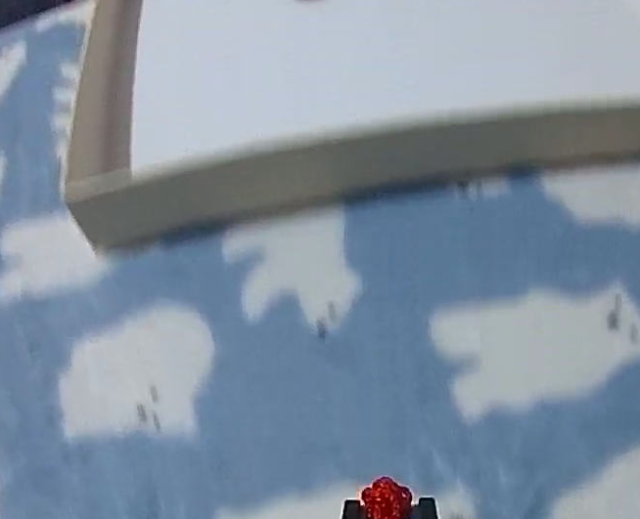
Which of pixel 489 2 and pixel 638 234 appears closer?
pixel 638 234

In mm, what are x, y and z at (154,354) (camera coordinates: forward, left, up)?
(200, 57, -31)

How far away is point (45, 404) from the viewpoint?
191 millimetres

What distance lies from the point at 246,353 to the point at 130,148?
0.393 feet

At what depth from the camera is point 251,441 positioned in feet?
0.584

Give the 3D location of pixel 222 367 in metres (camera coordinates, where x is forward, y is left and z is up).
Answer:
(0.194, 0.032, -0.035)

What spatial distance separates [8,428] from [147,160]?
12.4 centimetres

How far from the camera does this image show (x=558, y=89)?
0.864 feet

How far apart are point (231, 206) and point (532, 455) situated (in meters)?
0.135

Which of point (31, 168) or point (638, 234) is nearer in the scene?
point (638, 234)

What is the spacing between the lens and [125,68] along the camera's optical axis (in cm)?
29.4

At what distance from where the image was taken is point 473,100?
261 millimetres

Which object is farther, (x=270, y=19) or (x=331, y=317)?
(x=270, y=19)

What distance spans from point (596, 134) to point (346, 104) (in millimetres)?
107

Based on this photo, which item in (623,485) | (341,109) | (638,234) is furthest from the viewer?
(341,109)

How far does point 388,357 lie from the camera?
0.625 ft

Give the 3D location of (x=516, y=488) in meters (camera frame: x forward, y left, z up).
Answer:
(0.161, -0.057, -0.066)

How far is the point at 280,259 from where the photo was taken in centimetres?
21.7

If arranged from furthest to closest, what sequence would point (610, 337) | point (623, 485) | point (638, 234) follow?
point (638, 234), point (610, 337), point (623, 485)

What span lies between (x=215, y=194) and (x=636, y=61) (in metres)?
0.226

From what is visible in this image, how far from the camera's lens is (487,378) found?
0.183m

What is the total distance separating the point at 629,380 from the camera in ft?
0.581

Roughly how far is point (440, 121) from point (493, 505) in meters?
0.128
